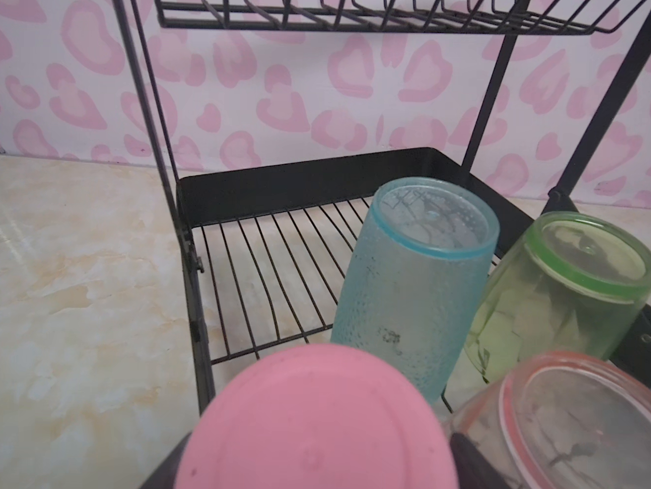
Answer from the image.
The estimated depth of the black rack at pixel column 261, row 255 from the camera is 32.1 cm.
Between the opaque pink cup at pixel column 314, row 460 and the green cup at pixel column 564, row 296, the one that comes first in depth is the opaque pink cup.
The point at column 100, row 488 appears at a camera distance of 17.9 cm.
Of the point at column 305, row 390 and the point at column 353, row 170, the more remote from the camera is the point at column 353, row 170.
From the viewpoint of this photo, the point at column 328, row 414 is 7.3 cm away.
